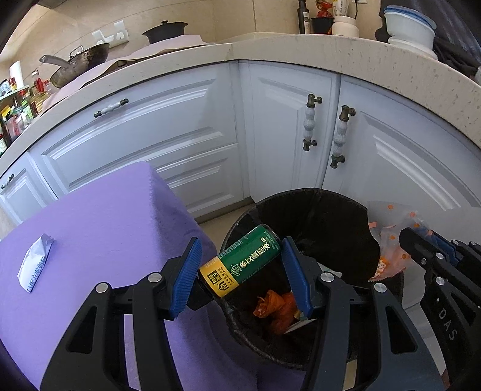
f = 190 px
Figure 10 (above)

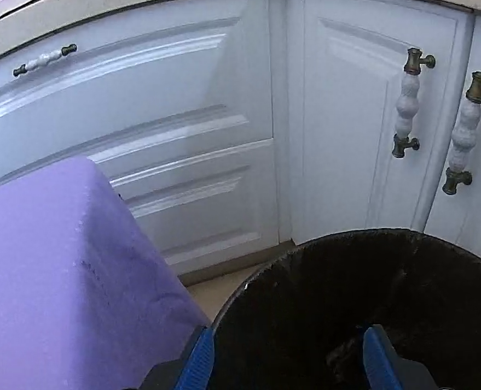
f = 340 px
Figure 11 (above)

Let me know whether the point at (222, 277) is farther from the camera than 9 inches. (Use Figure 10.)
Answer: no
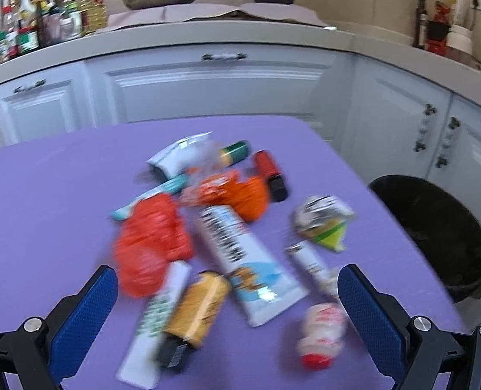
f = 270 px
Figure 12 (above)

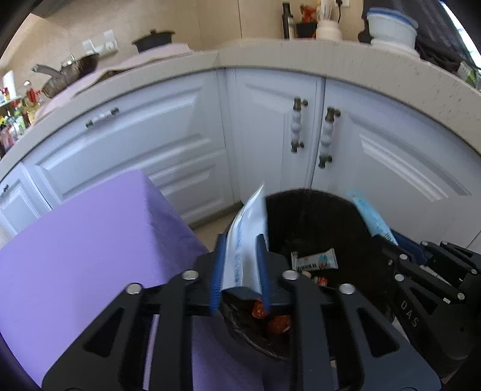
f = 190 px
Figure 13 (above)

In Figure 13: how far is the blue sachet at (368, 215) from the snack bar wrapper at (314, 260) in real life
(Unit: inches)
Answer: 10 inches
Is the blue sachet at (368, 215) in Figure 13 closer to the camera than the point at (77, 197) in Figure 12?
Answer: yes
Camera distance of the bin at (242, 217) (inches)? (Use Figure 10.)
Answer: 10 inches
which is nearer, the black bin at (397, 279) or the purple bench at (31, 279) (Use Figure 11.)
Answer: the purple bench
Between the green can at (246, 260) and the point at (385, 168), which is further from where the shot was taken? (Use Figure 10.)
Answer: the point at (385, 168)
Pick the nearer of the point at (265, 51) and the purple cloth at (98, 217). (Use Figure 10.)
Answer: the purple cloth at (98, 217)
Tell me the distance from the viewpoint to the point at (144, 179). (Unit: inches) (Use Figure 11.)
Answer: 26 inches
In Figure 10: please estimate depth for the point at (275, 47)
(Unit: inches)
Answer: 11 inches
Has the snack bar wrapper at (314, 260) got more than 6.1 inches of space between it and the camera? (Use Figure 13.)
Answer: yes
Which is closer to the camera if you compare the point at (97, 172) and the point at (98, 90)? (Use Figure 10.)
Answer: the point at (98, 90)
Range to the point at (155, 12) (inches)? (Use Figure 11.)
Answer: 19 inches
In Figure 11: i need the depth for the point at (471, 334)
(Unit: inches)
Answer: 9 inches
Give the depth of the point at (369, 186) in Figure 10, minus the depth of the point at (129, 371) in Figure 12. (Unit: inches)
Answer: 5 inches
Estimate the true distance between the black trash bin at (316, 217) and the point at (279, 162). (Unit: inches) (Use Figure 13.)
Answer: 8 inches
